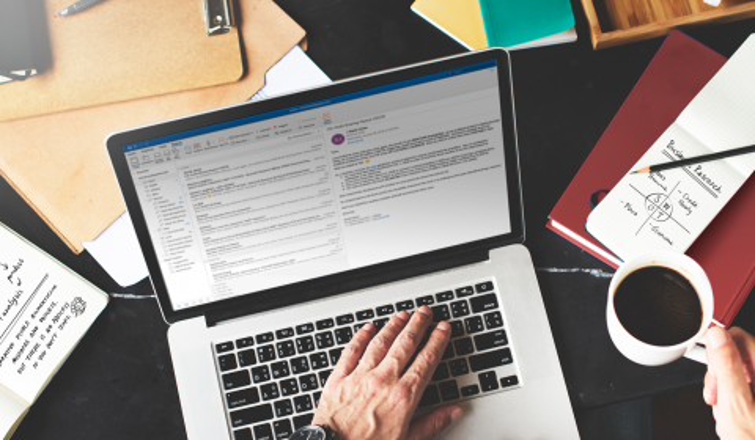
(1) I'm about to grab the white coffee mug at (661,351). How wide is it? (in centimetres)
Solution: 8.2 centimetres.
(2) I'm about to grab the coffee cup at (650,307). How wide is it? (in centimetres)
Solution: 8.3 centimetres.
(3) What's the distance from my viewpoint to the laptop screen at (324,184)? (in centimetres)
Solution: 49.4 centimetres.
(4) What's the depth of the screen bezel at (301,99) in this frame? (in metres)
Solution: 0.459 metres.
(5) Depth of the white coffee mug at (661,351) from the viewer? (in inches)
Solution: 18.1 inches.
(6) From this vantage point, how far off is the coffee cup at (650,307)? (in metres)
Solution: 0.491 metres.
